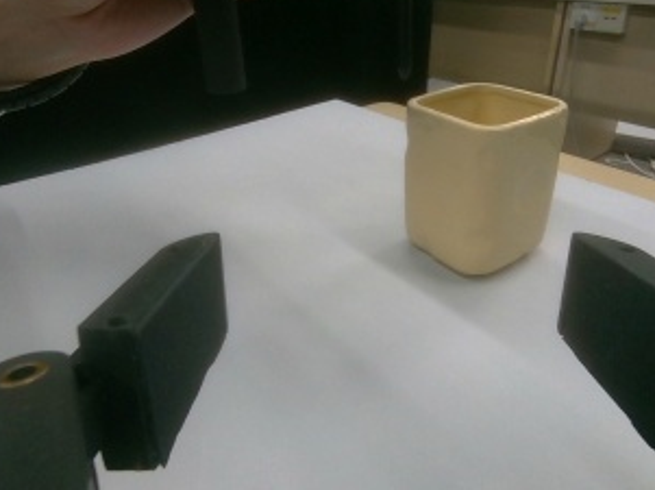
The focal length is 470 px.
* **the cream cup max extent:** 14.0 cm
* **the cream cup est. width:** 9.8 cm
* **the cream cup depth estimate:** 28.3 cm
